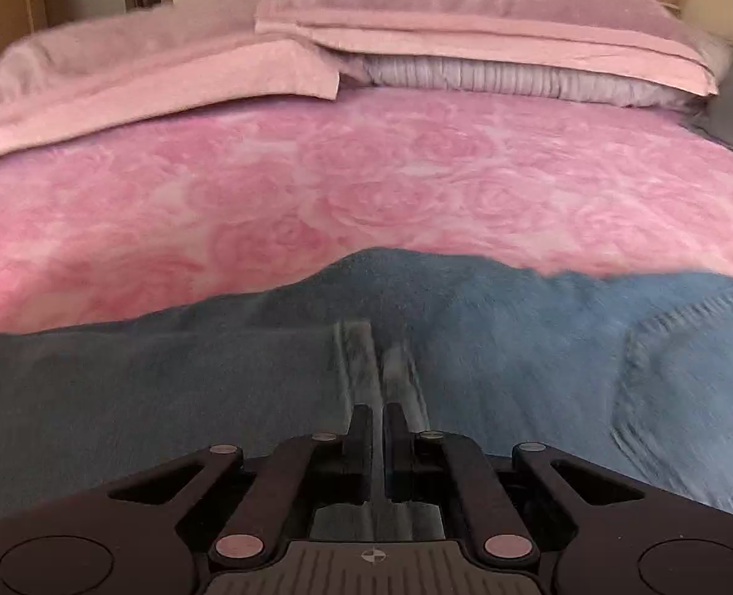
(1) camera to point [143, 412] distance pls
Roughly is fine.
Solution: 166 mm
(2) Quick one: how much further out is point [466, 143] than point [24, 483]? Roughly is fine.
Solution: 358 mm
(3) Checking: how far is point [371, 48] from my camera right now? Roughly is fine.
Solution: 597 mm
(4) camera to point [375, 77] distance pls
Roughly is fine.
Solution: 651 mm
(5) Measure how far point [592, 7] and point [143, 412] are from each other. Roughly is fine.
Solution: 778 mm
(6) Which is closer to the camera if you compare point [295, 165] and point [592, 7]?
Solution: point [295, 165]
